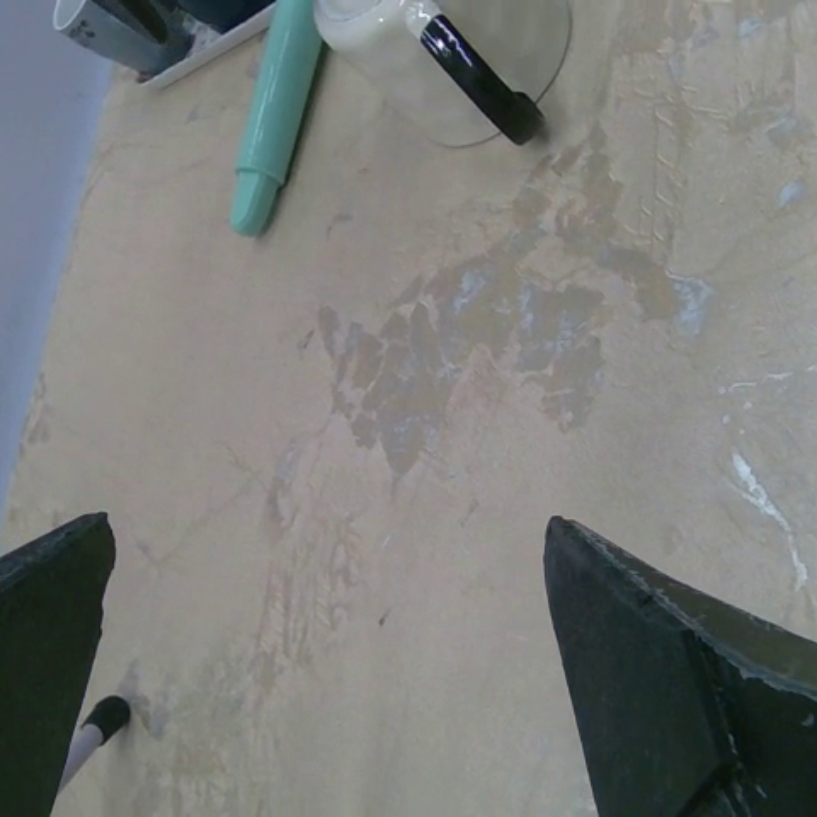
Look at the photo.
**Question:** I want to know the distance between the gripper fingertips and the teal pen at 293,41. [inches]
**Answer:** Around 15.3 inches

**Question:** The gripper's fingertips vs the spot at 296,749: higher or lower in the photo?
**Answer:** Higher

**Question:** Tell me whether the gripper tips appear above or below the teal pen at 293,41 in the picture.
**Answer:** Below

